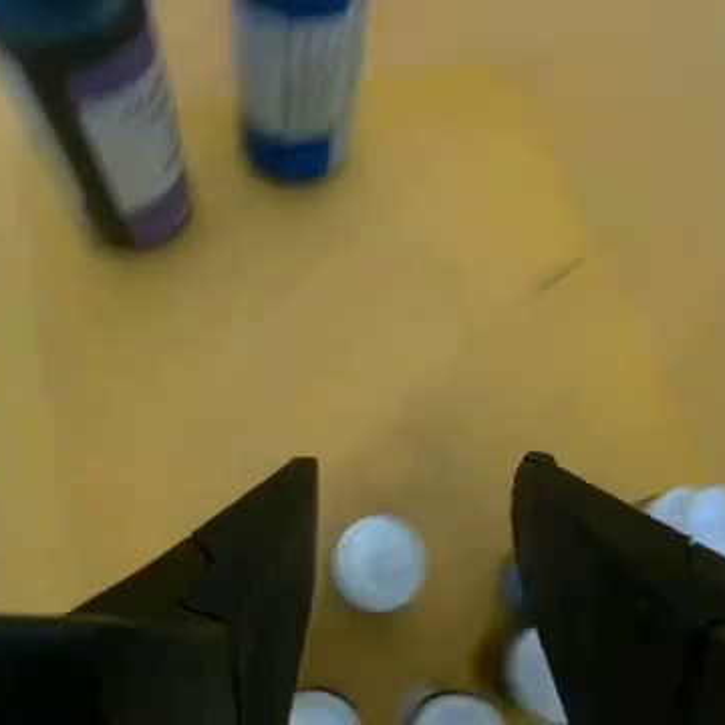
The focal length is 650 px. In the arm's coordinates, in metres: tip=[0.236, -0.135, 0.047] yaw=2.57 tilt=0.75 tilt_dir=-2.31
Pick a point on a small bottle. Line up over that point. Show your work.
Small bottle: at (75, 53)
Where the gripper would land: (341, 532)
Gap right in the image ≈ -0.061 m
Gap up in the image ≈ 0.076 m
Image right, in the arm's axes = (cos(yaw), sin(yaw)) = (cos(2.57), sin(2.57)) = (-0.841, 0.541)
Image up, in the arm's axes = (-sin(yaw), cos(yaw)) = (-0.541, -0.841)
Move = gap right · image right + gap up · image up = -0.061 · (-0.841, 0.541) + 0.076 · (-0.541, -0.841) = (0.010, -0.097) m
Target = tip + move = (0.236, -0.135) + (0.010, -0.097) = (0.246, -0.232) m
Distance to move = √(0.010² + (-0.097)²) = 0.098 m
Already lined up (within 0.02 m)? 0.098 ≥ 0.02, so no
